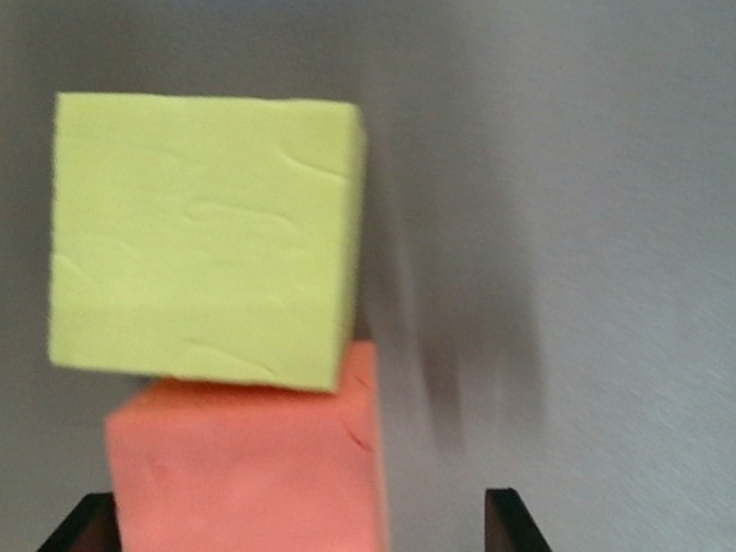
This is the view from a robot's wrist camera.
How far is it from the surface at [124, 292] over to the surface at [232, 458]?
Answer: Approx. 4.2 centimetres
Point to the orange cube.
Answer: [253, 520]
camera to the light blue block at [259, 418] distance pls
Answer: Light blue block not found
